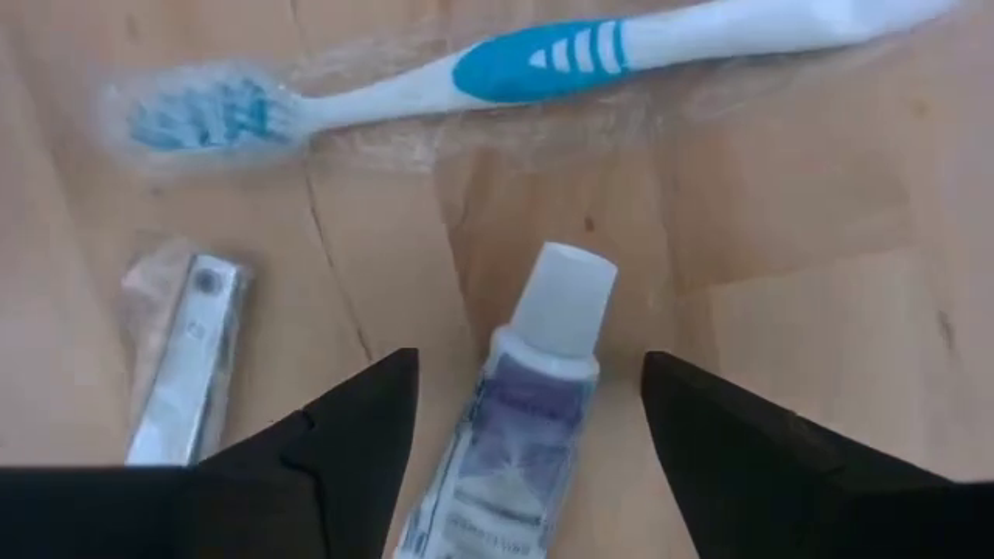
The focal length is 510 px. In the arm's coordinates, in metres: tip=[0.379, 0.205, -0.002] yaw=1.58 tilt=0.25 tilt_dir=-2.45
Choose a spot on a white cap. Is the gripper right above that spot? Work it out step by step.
White cap: pixel (547, 325)
Going straight down, the gripper lands at: (541, 367)
Error right in the picture ≈ 0.002 m
Error up in the picture ≈ 0.012 m
Picture right, in the arm's axes = (cos(yaw), sin(yaw)) = (cos(1.58), sin(1.58)) = (-0.009, 1.000)
Picture up, in the arm's axes = (-sin(yaw), cos(yaw)) = (-1.000, -0.009)
Move = error right · picture right + error up · picture up = 0.002 · (-0.009, 1.000) + 0.012 · (-1.000, -0.009) = (-0.012, 0.002) m
New position = tip + move = (0.379, 0.205) + (-0.012, 0.002) = (0.367, 0.207) m
Distance to move = √((-0.012)² + 0.002²) = 0.012 m
Lined up (within 0.02 m)? 0.012 < 0.02, so yes
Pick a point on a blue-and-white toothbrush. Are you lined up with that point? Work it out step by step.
Blue-and-white toothbrush: pixel (513, 62)
Going straight down, the gripper lands at: (541, 367)
Error right in the picture ≈ -0.005 m
Error up in the picture ≈ 0.061 m
Picture right, in the arm's axes = (cos(yaw), sin(yaw)) = (cos(1.58), sin(1.58)) = (-0.009, 1.000)
Picture up, in the arm's axes = (-sin(yaw), cos(yaw)) = (-1.000, -0.009)
Move = error right · picture right + error up · picture up = -0.005 · (-0.009, 1.000) + 0.061 · (-1.000, -0.009) = (-0.061, -0.006) m
New position = tip + move = (0.379, 0.205) + (-0.061, -0.006) = (0.318, 0.199) m
Distance to move = √((-0.061)² + (-0.006)²) = 0.061 m
Lined up (within 0.02 m)? 0.061 ≥ 0.02, so no
